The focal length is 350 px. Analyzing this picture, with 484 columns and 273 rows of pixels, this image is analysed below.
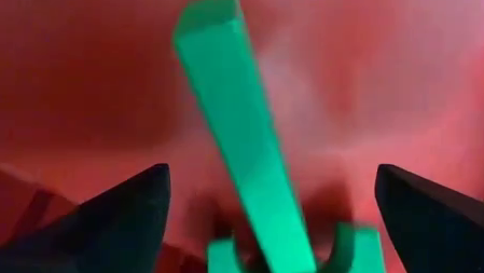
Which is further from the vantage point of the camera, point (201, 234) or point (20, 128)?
point (201, 234)

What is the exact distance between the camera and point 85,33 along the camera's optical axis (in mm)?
105

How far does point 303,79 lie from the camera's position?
117 mm

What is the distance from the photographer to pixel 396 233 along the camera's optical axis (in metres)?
0.10

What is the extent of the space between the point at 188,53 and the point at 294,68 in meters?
0.05

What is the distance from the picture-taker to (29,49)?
10.6 centimetres

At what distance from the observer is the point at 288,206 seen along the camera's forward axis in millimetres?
106

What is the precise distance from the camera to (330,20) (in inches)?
4.15

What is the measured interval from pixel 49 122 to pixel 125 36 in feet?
0.14

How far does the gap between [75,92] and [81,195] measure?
46 mm

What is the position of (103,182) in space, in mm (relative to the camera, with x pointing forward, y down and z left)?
(137, 18, 54)

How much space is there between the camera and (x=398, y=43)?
0.11 m

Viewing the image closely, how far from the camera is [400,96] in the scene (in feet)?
0.40

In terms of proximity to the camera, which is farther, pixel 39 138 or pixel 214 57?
pixel 39 138

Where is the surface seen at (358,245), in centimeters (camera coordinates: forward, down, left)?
(14.1, 4.3, -4.6)

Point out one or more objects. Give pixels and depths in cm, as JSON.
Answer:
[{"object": "upright green block", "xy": [242, 152], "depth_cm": 9.3}]

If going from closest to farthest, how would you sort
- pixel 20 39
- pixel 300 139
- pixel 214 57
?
pixel 214 57 → pixel 20 39 → pixel 300 139

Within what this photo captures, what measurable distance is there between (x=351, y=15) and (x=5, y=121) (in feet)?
0.40
